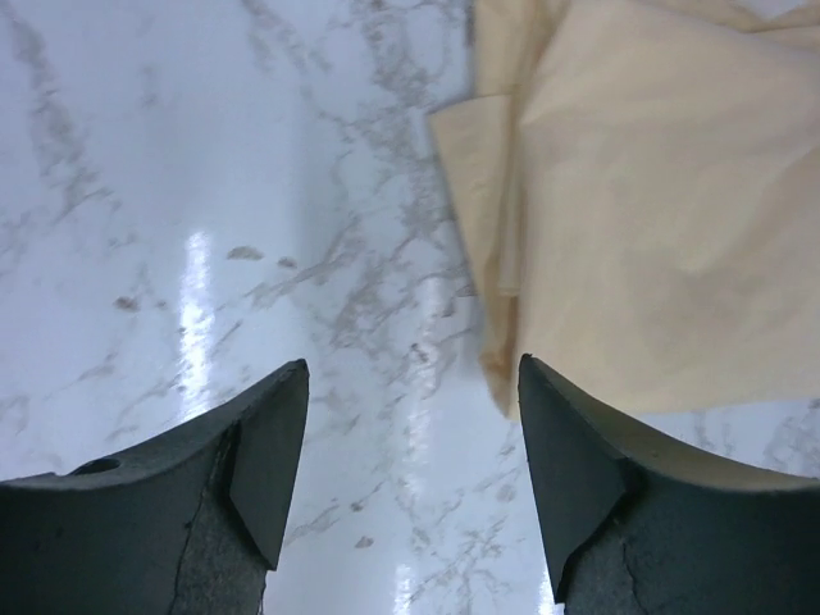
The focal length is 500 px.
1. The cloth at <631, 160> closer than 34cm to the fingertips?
Yep
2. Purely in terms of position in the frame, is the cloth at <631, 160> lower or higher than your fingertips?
Higher
